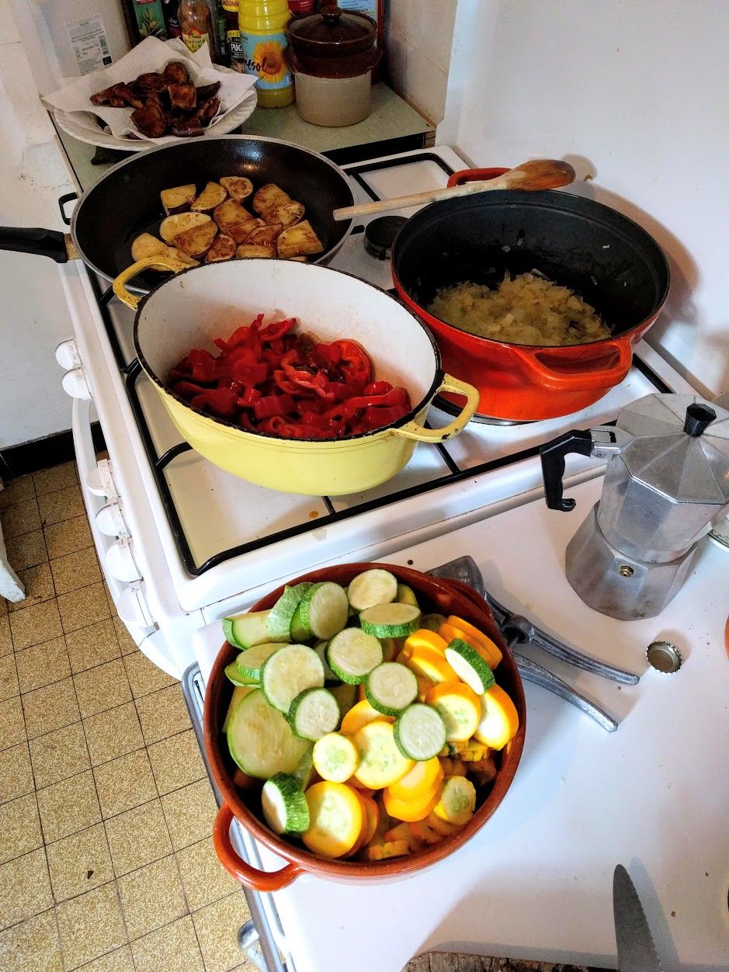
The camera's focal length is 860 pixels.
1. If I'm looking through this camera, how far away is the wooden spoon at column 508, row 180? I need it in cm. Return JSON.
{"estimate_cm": 88.6}
